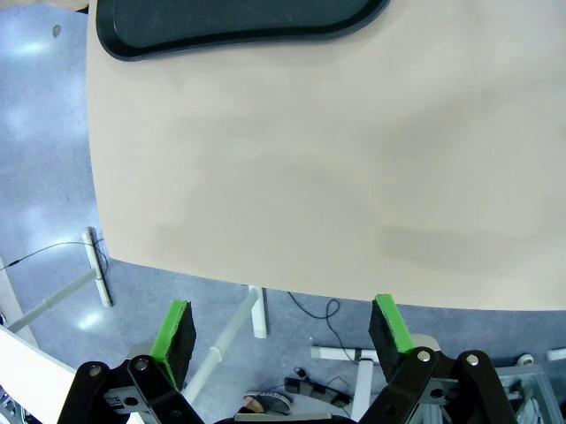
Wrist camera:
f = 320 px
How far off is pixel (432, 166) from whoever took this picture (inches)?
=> 8.4 in
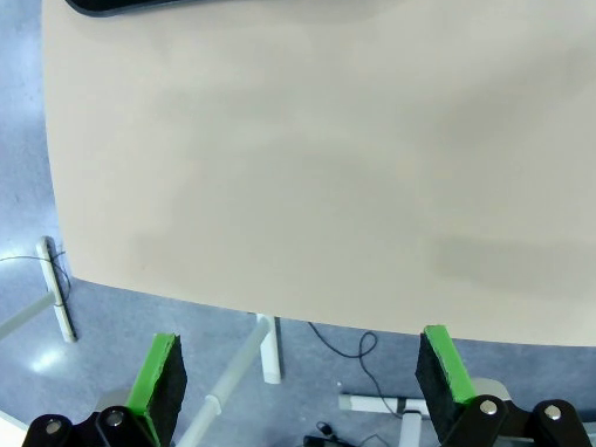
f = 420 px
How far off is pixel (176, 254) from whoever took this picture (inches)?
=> 11.5 in
